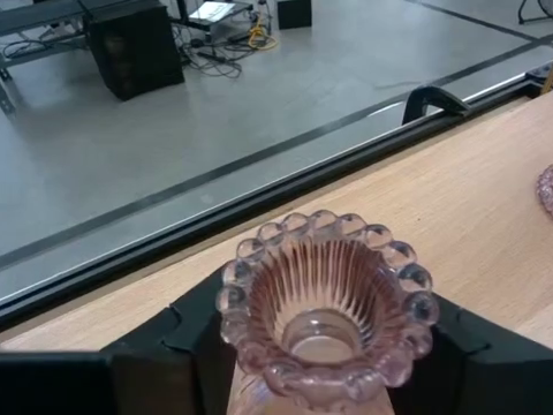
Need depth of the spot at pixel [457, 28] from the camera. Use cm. 290.2cm
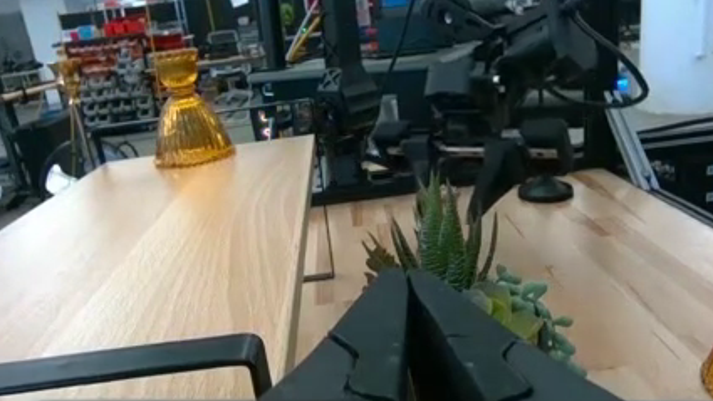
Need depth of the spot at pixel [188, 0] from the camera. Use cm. 375.0cm
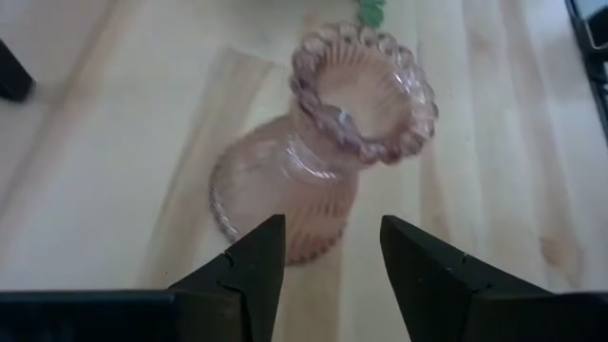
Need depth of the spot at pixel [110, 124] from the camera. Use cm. 13.9cm
